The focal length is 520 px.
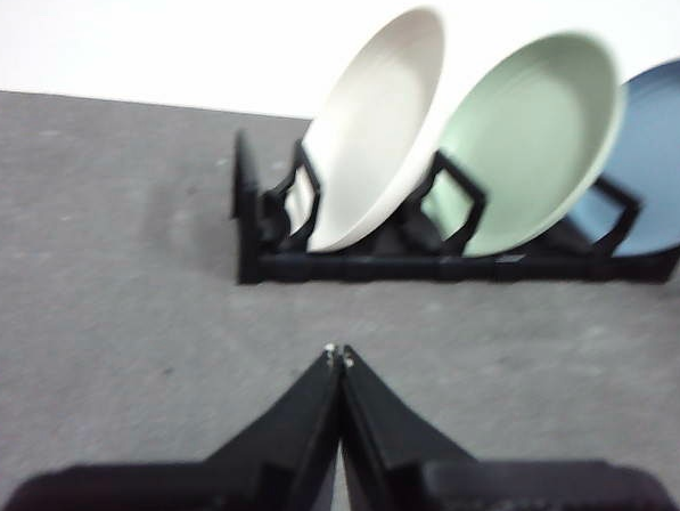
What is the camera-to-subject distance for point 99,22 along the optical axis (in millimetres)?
639

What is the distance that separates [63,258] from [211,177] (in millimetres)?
190

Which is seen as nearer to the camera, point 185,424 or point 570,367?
point 185,424

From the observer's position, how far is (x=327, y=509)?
0.108 metres

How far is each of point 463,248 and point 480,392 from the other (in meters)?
0.141

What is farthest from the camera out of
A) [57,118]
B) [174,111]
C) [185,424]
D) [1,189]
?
[174,111]

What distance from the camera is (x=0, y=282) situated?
34.3 cm

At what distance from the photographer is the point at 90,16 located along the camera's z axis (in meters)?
0.634

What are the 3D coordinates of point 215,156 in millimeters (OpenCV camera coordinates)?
(-139, -110, 579)

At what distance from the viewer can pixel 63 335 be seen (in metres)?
0.311

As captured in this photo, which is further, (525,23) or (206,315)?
(525,23)

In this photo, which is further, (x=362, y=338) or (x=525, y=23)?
(x=525, y=23)

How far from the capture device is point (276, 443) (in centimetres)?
8.4

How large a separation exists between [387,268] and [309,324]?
9.2cm

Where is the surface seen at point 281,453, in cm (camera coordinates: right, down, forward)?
(-0.9, 3.1, 8.0)

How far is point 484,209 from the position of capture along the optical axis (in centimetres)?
41.1

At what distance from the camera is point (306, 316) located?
36.2 centimetres

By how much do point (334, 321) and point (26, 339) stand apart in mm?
188

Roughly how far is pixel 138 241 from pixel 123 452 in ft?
0.650

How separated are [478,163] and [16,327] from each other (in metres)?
0.393

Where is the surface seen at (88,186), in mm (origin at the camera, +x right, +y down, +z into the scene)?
(-230, -63, 475)

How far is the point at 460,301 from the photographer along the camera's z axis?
407 millimetres

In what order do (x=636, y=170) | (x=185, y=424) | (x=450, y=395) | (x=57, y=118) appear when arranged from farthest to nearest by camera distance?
(x=57, y=118) → (x=636, y=170) → (x=450, y=395) → (x=185, y=424)
